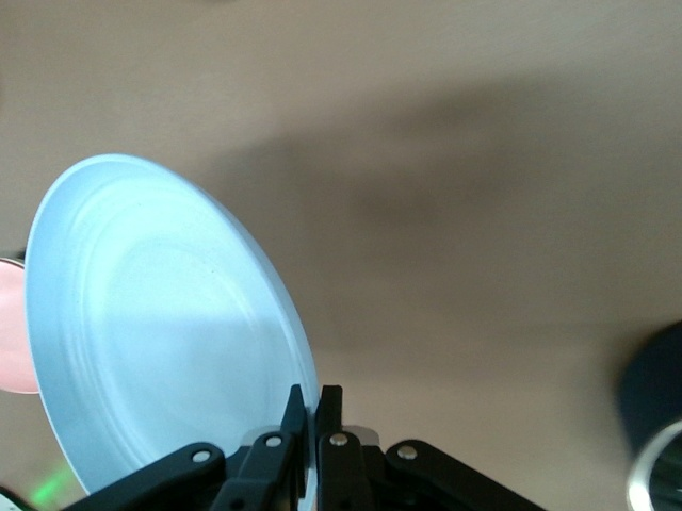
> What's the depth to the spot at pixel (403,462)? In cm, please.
10.5 centimetres
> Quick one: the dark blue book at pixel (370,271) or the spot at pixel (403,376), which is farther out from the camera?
The camera can't see the dark blue book from here.
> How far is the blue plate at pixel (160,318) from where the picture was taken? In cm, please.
20.5 centimetres
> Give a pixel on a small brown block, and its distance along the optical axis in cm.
This photo doesn't show any small brown block.
